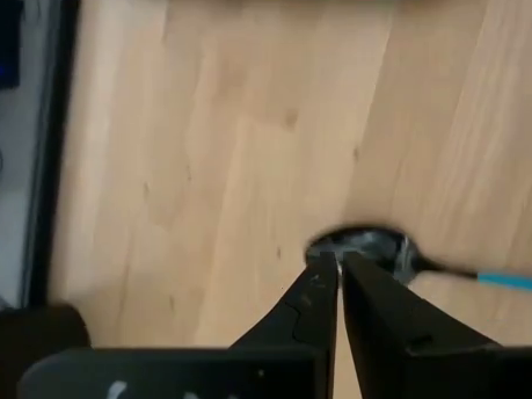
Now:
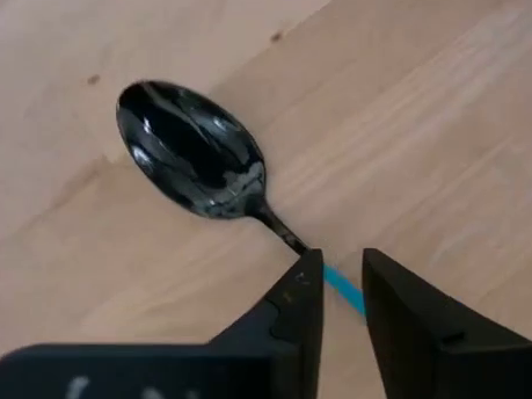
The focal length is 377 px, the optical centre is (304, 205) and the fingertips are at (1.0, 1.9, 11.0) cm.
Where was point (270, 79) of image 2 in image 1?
[371, 178]
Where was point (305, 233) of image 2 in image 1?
[463, 263]
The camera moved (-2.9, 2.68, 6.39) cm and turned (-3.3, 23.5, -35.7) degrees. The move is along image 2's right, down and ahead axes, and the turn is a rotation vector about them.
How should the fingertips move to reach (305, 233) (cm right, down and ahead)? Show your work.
Same point in image 1: (463, 263)
Lens distortion: small
With the camera's turn undone = (463, 263) rotated by (3.3, -23.5, 35.7) degrees = (257, 270)
Shift in x = 257 - 305 = -48 px
Pixels from centre = 257 - 304 = -47 px
Depth = (focal length * move right - pixels from centre * move ahead) / shift = (377 * (-2.9) - (-47) * 6.39) / (-48) = (-1093.3 - (-300.33)) / (-48) = -792.97 / (-48) = 16.5 cm
Right of the camera = (x - centre x) * depth / focal length = (305 - 304) * 16.5 / 377 = 0.0 cm
Down from the camera = (y - centre y) * depth / focal length = (233 - 205) * 16.5 / 377 = 1.2 cm
Offset = (right, down, depth) - fingertips = (0.0, 1.2, 16.5) - (1.0, 1.9, 11.0) = (-1.0, -0.7, 5.5) cm
Is that point where the fingertips would close? no
